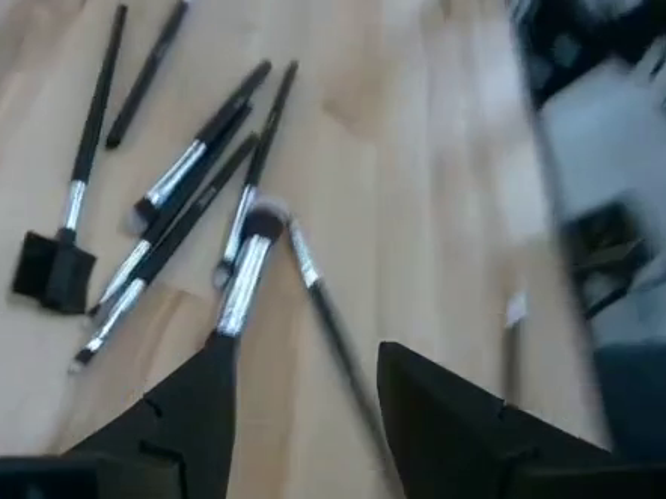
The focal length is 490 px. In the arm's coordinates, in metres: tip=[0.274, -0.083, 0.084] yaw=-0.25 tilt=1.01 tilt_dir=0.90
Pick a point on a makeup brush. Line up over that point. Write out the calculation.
Makeup brush: pixel (146, 210)
Where the gripper would land: (172, 433)
Gap right in the picture ≈ -0.024 m
Gap up in the picture ≈ 0.081 m
Picture right, in the arm's axes = (cos(yaw), sin(yaw)) = (cos(-0.25), sin(-0.25)) = (0.969, -0.247)
Picture up, in the arm's axes = (-sin(yaw), cos(yaw)) = (0.247, 0.969)
Move = gap right × picture right + gap up × picture up = -0.024 × (0.969, -0.247) + 0.081 × (0.247, 0.969) = (-0.003, 0.084) m
Goal = tip + move = (0.274, -0.083) + (-0.003, 0.084) = (0.271, 0.001) m
Distance to move = √((-0.003)² + 0.084²) = 0.084 m
Already lined up (within 0.02 m)? 0.084 ≥ 0.02, so no
